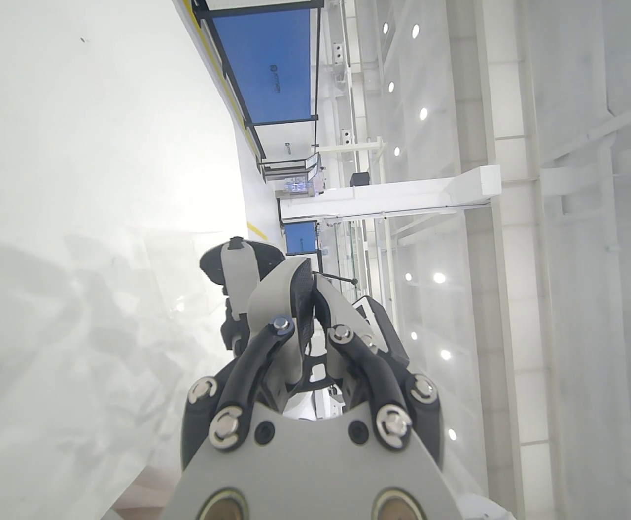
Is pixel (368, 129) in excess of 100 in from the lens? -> yes
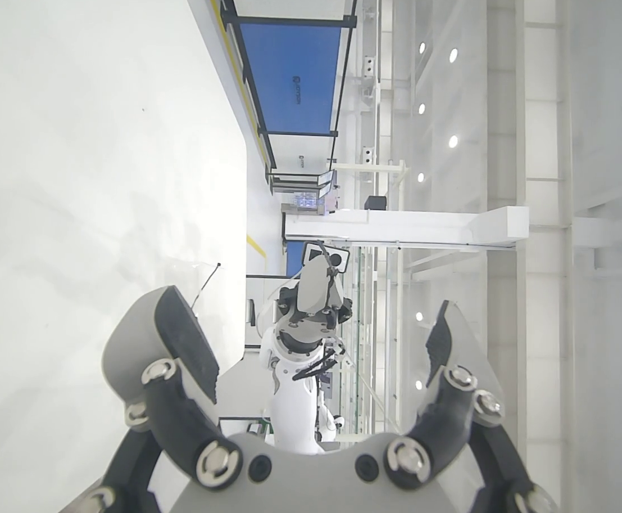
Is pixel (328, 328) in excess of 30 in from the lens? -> no
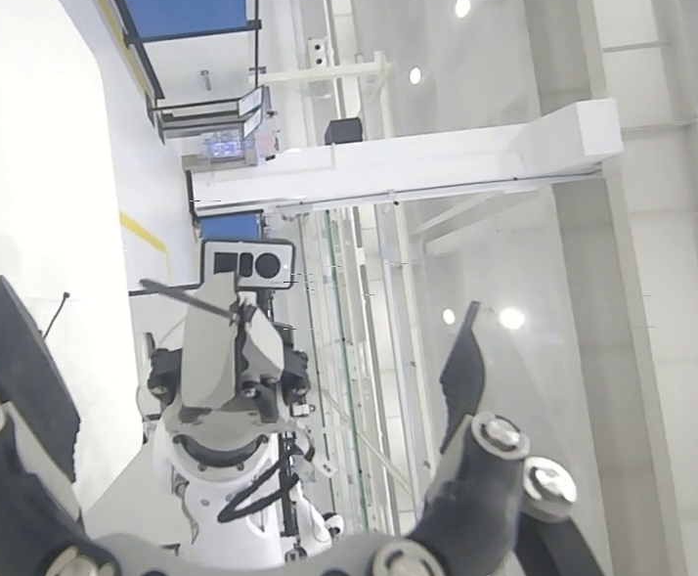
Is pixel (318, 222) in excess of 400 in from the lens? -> no
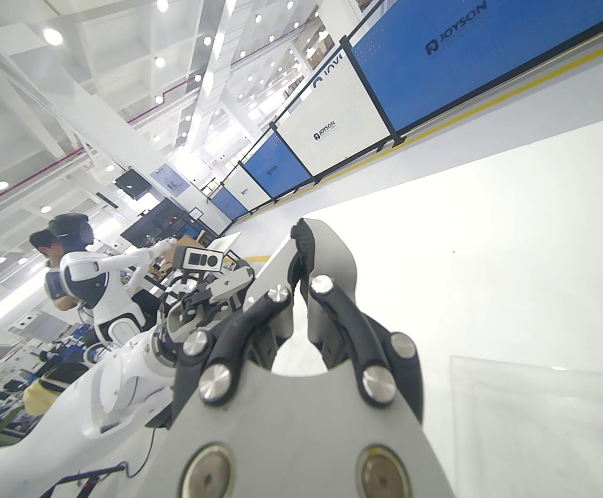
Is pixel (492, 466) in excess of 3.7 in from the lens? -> yes
